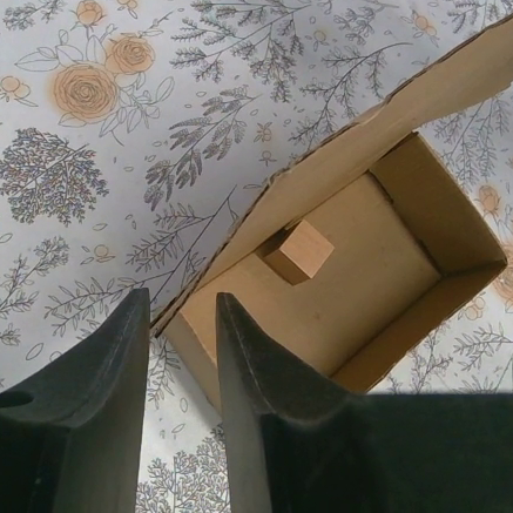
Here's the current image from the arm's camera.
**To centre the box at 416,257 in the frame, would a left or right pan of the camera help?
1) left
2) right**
2

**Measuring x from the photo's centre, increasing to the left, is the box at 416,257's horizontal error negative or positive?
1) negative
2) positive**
1

